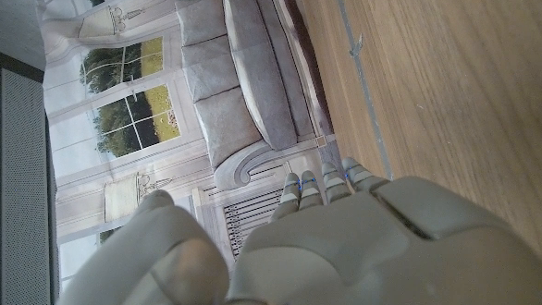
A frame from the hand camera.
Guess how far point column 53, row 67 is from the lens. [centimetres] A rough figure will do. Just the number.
72

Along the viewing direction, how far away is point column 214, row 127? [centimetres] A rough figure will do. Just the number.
61

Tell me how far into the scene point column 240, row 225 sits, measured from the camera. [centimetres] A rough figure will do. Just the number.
55

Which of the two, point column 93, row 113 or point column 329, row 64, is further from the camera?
point column 93, row 113

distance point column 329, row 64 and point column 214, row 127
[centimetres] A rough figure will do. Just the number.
35

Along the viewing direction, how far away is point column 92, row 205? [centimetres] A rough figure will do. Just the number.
63

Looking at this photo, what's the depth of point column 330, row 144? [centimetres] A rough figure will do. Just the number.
56

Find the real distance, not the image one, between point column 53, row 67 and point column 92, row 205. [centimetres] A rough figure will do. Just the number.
46

